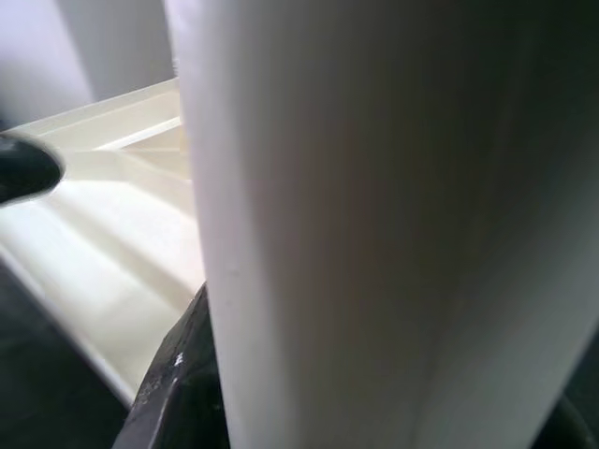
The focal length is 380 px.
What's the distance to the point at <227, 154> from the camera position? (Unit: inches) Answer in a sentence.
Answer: The scene depth at the point at <227, 154> is 2.2 inches.
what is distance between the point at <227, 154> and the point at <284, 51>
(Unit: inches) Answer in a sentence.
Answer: The actual distance between the point at <227, 154> and the point at <284, 51> is close to 0.7 inches.
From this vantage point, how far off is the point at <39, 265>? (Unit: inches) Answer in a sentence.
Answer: The scene depth at the point at <39, 265> is 9.0 inches.
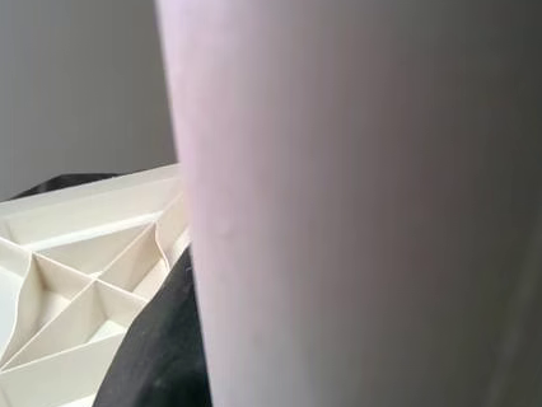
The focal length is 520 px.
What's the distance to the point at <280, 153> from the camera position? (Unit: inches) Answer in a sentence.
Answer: The scene depth at the point at <280, 153> is 2.0 inches.
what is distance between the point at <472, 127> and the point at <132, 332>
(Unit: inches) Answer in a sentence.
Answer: The actual distance between the point at <472, 127> and the point at <132, 332> is close to 1.9 inches.
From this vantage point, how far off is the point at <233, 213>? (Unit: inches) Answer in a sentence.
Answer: The scene depth at the point at <233, 213> is 2.2 inches.
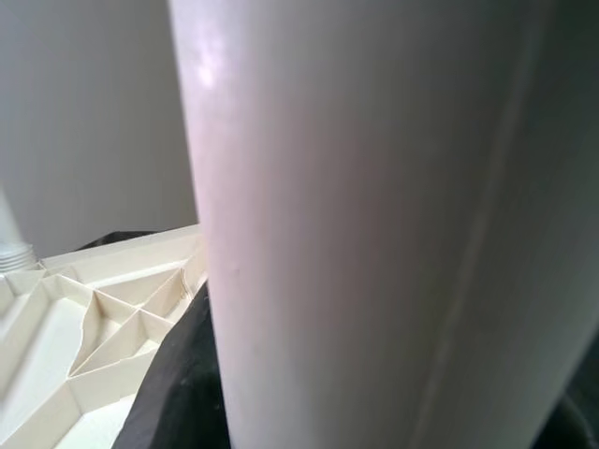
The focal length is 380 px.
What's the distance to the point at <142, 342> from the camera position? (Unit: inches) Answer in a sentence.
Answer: The scene depth at the point at <142, 342> is 13.9 inches.
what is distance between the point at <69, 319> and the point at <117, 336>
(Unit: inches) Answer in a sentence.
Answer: The actual distance between the point at <69, 319> and the point at <117, 336> is close to 4.1 inches.
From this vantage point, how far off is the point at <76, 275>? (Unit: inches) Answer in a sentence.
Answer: The scene depth at the point at <76, 275> is 19.4 inches.
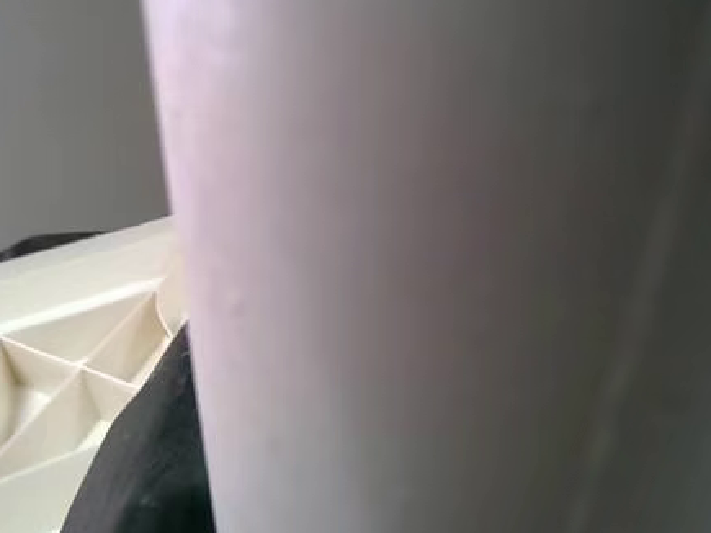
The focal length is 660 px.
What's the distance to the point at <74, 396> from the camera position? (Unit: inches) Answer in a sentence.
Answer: The scene depth at the point at <74, 396> is 15.0 inches.
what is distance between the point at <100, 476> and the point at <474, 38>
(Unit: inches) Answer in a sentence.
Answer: The actual distance between the point at <100, 476> and the point at <474, 38> is close to 2.0 inches.
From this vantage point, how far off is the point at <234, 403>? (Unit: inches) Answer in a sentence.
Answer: The scene depth at the point at <234, 403> is 2.4 inches.
